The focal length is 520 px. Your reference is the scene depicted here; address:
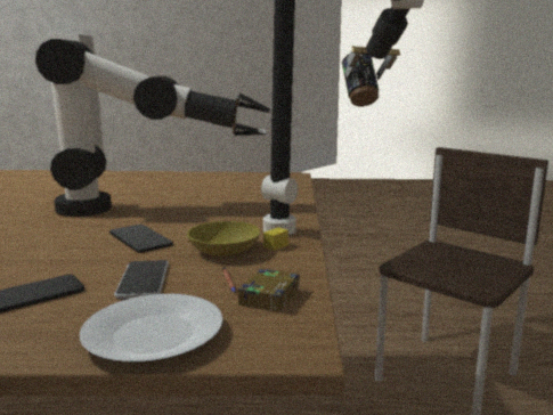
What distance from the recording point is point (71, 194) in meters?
1.269

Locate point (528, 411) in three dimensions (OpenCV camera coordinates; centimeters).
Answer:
(88.2, 71.3, 177.6)

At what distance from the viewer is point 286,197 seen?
108.9 centimetres

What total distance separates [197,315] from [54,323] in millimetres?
202

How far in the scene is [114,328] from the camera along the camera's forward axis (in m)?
0.725

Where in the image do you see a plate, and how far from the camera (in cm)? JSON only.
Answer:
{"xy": [151, 327], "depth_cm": 73.0}

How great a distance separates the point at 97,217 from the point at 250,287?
0.607 m

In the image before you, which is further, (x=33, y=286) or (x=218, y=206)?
(x=218, y=206)

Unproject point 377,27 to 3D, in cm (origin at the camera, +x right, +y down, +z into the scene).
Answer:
(23.6, -41.7, 118.3)

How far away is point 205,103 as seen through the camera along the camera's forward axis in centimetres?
123.9

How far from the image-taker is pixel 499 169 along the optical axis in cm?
186.8

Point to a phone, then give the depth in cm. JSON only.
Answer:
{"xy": [140, 238], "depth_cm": 107.8}

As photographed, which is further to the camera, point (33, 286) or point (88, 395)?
point (33, 286)

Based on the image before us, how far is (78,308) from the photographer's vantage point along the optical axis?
0.798 m

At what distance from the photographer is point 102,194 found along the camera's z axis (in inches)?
52.17

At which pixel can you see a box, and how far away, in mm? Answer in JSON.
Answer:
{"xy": [269, 290], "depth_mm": 787}

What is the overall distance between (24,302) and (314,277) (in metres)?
0.455

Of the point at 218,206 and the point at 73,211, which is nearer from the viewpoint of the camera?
the point at 73,211

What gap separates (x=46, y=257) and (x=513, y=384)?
67.61 inches

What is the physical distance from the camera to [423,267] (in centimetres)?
184.4
